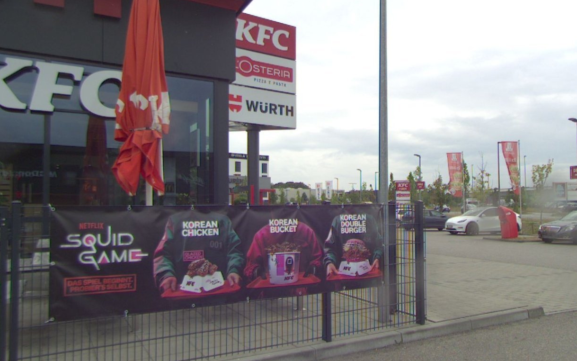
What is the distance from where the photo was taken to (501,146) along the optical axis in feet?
113

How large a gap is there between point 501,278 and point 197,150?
5590 centimetres

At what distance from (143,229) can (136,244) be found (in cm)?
12

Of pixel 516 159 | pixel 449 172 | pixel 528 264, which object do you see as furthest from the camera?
pixel 449 172

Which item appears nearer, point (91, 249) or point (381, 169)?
point (91, 249)

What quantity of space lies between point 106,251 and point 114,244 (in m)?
0.07

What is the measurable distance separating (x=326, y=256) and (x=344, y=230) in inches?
12.8

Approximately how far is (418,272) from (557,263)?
4.18 metres

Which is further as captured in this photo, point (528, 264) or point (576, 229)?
point (576, 229)

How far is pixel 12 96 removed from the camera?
921 centimetres

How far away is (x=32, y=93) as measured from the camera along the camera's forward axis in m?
9.31

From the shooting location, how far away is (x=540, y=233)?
65.0 ft

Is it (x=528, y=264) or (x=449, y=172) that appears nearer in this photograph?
(x=528, y=264)

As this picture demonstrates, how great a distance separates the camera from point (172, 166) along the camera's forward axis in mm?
62053

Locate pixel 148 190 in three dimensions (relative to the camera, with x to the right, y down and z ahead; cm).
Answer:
(-187, 13, 645)

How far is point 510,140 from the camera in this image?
34.8 m

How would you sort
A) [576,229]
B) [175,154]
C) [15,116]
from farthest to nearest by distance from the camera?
[175,154]
[576,229]
[15,116]

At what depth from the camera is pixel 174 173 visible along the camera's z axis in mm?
62163

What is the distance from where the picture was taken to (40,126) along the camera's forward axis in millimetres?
9521

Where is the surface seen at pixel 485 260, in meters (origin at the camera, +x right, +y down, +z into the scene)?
(4.93, 1.92, 11.24)

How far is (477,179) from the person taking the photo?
37807 mm

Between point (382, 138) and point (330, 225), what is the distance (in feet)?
4.35

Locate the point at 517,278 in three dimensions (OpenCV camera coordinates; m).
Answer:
(4.19, 1.73, 8.19)
